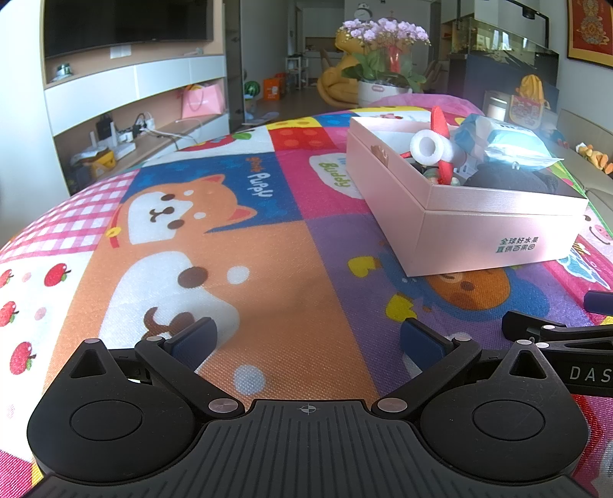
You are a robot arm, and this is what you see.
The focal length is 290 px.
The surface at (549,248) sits 19 centimetres from the camera.
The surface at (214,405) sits 6 centimetres from the camera.
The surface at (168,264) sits 20 centimetres from the camera.
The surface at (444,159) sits 20 centimetres from the camera.
